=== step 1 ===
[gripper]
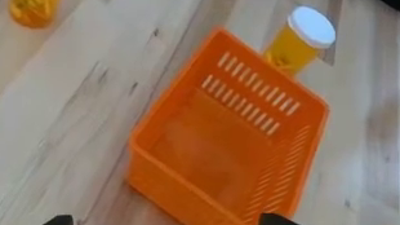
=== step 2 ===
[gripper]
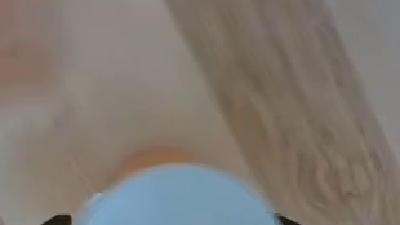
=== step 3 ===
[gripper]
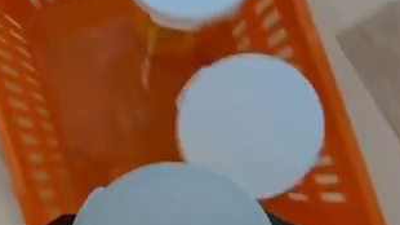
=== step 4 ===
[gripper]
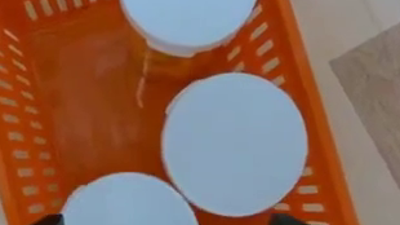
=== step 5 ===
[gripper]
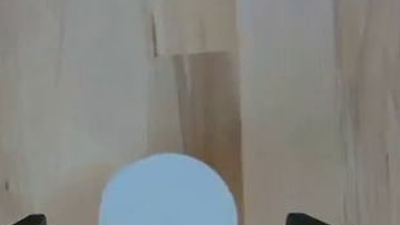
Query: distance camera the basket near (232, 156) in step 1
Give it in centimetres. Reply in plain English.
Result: It's 35.7 cm away.
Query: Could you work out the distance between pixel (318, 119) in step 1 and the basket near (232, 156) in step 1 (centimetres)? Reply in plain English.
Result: I get 7.2 cm.
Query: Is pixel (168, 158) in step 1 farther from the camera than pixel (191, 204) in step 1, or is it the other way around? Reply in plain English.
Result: The more distant is pixel (168, 158) in step 1.
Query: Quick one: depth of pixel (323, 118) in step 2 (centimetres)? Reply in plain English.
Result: It's 15.3 cm away.
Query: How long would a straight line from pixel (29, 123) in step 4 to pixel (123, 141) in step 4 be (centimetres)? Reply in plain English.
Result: About 4.6 cm.
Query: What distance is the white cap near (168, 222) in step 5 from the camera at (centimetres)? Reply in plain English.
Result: Roughly 13.0 cm from the viewpoint.
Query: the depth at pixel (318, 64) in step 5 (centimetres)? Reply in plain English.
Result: Looks like 20.7 cm.
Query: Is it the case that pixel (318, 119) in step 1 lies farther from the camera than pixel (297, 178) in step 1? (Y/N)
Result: Y
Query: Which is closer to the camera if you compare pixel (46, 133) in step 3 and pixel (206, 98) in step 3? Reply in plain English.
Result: Pixel (206, 98) in step 3 is the nearer one.
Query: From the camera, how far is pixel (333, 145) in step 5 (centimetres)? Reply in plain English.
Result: Roughly 20.4 cm.
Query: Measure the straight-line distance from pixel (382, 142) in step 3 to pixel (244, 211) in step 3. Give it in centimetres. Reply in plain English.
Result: Close to 14.5 cm.
